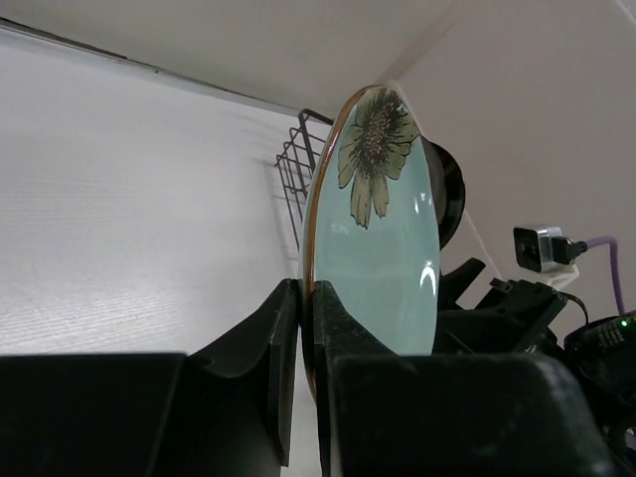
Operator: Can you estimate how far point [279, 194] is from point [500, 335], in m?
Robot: Approx. 0.42 meters.
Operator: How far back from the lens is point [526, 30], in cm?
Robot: Approx. 69 centimeters.
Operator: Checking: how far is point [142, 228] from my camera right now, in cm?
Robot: Approx. 44 centimeters.
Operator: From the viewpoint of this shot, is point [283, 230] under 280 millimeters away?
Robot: No.
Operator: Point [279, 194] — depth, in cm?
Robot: Approx. 63 centimeters.
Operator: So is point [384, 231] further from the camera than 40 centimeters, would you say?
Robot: No.
